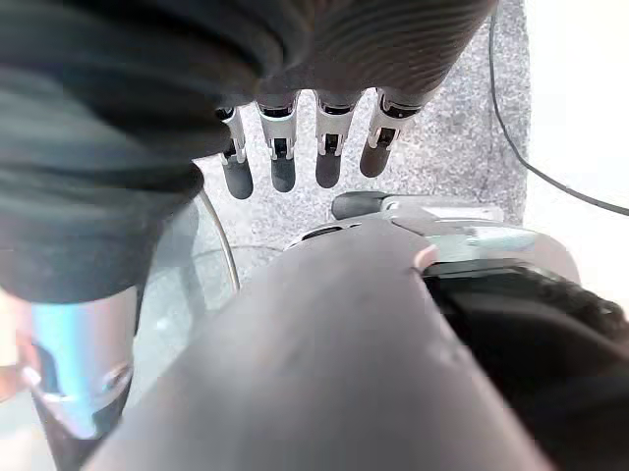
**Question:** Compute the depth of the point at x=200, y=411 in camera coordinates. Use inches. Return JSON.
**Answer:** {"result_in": 2.8}

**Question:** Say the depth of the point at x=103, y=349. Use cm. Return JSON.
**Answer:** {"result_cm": 6.2}

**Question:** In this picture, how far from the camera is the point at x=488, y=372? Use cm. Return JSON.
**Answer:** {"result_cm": 7.6}

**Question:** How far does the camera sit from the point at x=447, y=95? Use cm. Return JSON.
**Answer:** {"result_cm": 59.7}

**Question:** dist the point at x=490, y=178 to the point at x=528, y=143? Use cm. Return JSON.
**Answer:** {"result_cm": 9.0}

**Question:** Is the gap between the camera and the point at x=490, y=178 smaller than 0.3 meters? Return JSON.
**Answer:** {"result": false}

